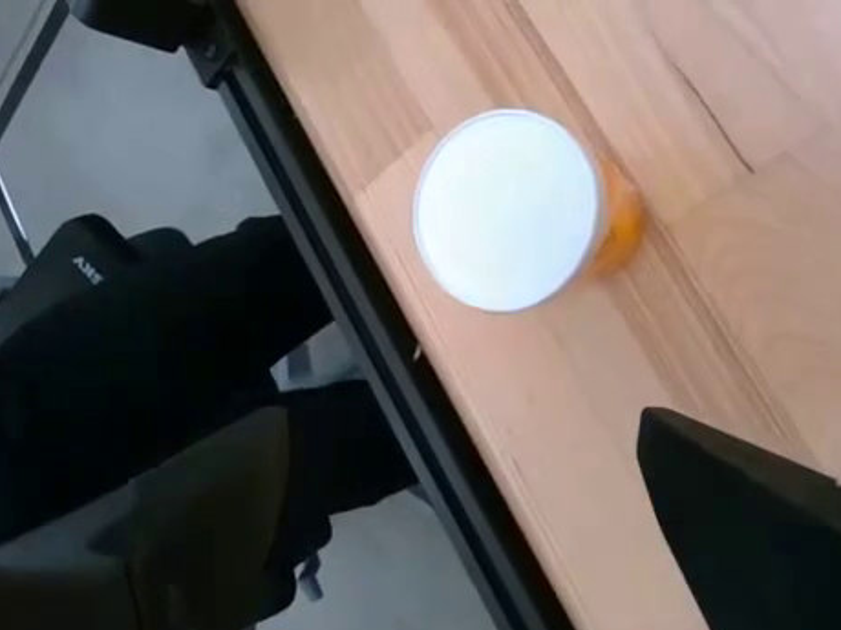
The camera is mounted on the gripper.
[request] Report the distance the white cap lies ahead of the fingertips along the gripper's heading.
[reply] approximately 3.8 centimeters
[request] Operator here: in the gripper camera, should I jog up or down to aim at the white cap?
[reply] up
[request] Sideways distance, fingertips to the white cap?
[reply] 0.9 centimeters right
